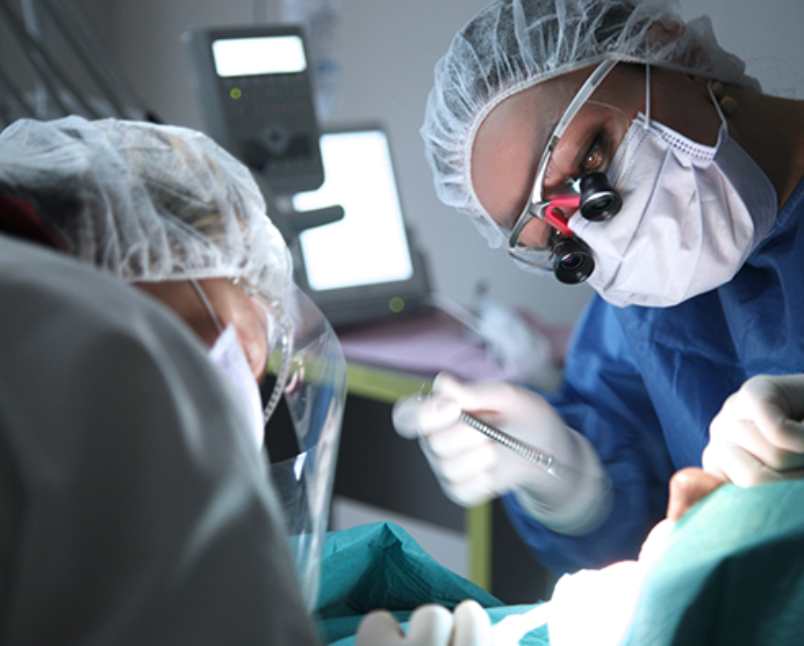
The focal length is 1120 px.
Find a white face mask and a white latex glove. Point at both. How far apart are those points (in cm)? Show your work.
White face mask: pixel (677, 216), depth ≈ 72.5 cm
White latex glove: pixel (498, 463), depth ≈ 80.1 cm
Offset in the image plane ≈ 20.1 cm
Depth offset = 80.1 − 72.5 = 7.6 cm
Total distance = √(offset in the image plane² + depth offset²) = √(20.1² + 7.6²) = 21.5 cm
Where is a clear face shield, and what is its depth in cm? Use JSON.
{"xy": [305, 417], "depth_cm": 65.8}
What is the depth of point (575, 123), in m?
0.71
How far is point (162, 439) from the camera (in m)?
0.44
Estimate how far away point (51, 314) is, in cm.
43.6
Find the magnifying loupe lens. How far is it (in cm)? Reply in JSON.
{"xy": [598, 198], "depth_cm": 70.4}
